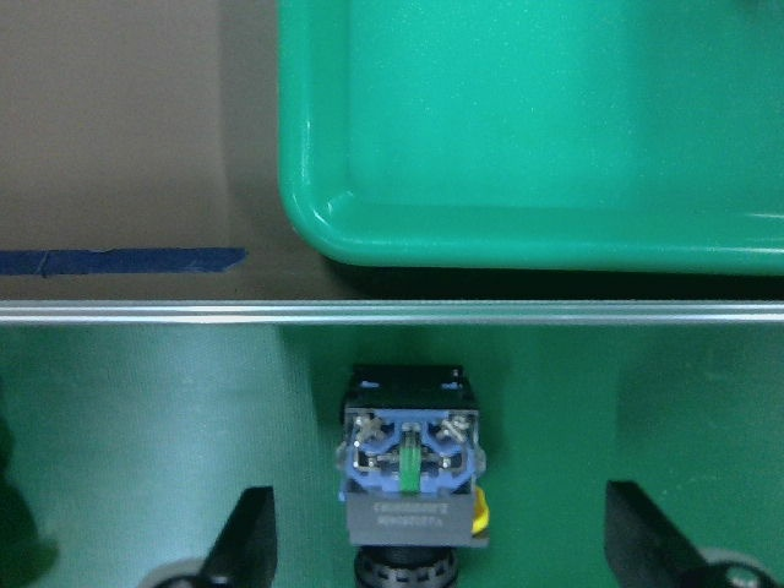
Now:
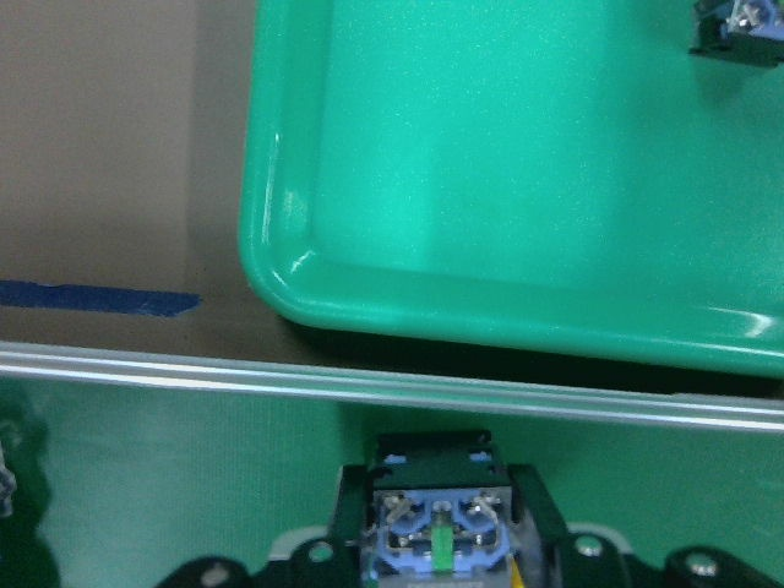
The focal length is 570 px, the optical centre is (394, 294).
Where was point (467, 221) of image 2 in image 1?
[501, 150]
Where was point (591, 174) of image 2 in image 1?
[624, 90]
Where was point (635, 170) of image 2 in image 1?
[669, 82]
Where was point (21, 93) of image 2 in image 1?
[57, 66]
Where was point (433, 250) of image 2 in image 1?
[469, 183]
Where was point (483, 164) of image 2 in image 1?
[513, 91]
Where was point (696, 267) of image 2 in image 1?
[739, 176]
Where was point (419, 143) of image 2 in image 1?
[447, 76]
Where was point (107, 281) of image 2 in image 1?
[156, 242]
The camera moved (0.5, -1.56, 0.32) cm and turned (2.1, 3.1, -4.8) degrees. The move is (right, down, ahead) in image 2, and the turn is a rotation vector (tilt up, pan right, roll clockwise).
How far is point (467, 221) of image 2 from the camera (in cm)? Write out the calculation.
Match in image 1: (501, 150)
Lens distortion: small
With the camera's turn undone = (501, 150) rotated by (-2.1, -3.1, 4.8) degrees = (479, 181)
Disparity in y = 181 - 221 = -40 px
Pixels from centre = 181 - 294 = -113 px
Depth = (focal length × move down - pixels from centre × move ahead) / disparity = (570 × (-1.56) - (-113) × 0.32) / (-40) = (-889.2 - (-36.16)) / (-40) = -853.04 / (-40) = 21.3 cm
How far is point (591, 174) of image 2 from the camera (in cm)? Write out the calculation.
Match in image 1: (624, 90)
Lens distortion: small
With the camera's turn undone = (624, 90) rotated by (-2.1, -3.1, 4.8) degrees = (601, 135)
Disparity in y = 135 - 174 = -39 px
Pixels from centre = 135 - 294 = -159 px
Depth = (focal length × move down - pixels from centre × move ahead) / disparity = (570 × (-1.56) - (-159) × 0.32) / (-39) = (-889.2 - (-50.88)) / (-39) = -838.32 / (-39) = 21.5 cm
